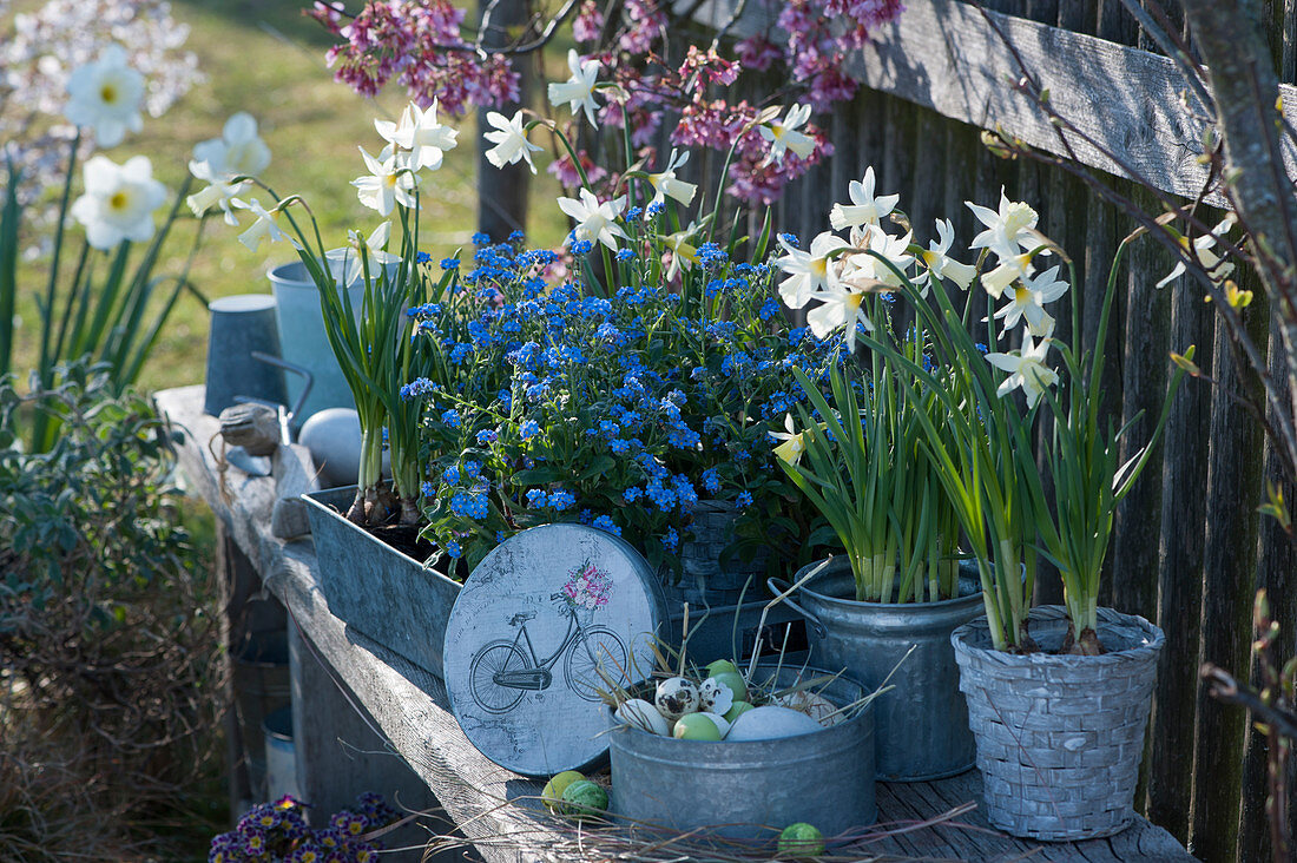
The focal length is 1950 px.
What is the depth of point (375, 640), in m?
1.609
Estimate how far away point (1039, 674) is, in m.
1.248
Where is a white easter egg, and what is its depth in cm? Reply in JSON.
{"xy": [770, 724], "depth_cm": 126.6}
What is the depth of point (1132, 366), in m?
1.703
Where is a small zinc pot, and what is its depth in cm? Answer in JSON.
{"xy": [751, 772], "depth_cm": 123.8}
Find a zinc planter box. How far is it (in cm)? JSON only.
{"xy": [430, 594], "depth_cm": 146.9}
